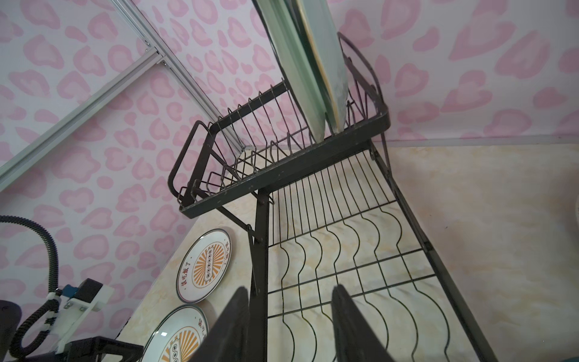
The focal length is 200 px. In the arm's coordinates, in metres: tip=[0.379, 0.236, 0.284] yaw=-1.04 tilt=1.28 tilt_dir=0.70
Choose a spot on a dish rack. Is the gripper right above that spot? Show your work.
Dish rack: at (338, 231)
Spot straight below the gripper: (391, 360)
Gap right in the picture ≈ -0.039 m
Gap up in the picture ≈ 0.191 m
Picture right, in the arm's axes = (cos(yaw), sin(yaw)) = (cos(-1.04), sin(-1.04)) = (0.506, -0.862)
Picture up, in the arm's axes = (-sin(yaw), cos(yaw)) = (0.862, 0.506)
Move = gap right * picture right + gap up * picture up = -0.039 * (0.506, -0.862) + 0.191 * (0.862, 0.506) = (0.145, 0.130) m
New position = tip + move = (0.379, 0.236) + (0.145, 0.130) = (0.524, 0.366) m
Length of the move = sqrt(0.145^2 + 0.130^2) = 0.195 m
Lined up (within 0.02 m)? 0.195 >= 0.02, so no
